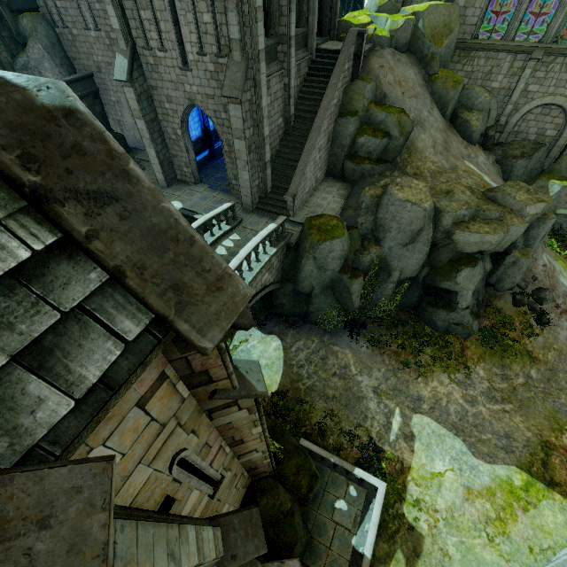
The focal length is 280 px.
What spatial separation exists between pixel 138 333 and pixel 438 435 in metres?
16.6

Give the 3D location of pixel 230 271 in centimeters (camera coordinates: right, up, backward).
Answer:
(-55, 13, -296)

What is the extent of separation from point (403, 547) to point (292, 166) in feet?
60.8

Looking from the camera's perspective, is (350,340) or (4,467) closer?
(4,467)

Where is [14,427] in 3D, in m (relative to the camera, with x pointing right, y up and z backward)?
(-1.77, -0.95, -1.87)

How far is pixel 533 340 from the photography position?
17.3 metres

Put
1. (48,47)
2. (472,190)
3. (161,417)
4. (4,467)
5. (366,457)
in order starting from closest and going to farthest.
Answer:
(4,467)
(161,417)
(366,457)
(472,190)
(48,47)

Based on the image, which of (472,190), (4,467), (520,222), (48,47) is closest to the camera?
(4,467)

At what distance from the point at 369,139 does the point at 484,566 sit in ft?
68.0

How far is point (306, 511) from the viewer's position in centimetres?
1138

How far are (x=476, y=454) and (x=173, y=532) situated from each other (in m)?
15.5

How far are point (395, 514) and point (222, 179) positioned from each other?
2057 centimetres

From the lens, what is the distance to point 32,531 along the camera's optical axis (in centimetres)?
152

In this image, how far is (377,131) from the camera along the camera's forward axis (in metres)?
17.2

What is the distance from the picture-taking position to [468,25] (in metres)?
19.1

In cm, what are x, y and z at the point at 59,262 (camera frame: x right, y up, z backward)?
(-174, 16, -221)

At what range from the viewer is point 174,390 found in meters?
3.64

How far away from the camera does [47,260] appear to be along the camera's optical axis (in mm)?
2156

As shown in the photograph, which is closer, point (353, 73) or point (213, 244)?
point (213, 244)

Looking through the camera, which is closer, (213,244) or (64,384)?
(64,384)

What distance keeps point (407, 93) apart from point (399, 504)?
22107 millimetres

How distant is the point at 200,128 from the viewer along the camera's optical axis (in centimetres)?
1981

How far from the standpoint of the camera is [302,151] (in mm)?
15523
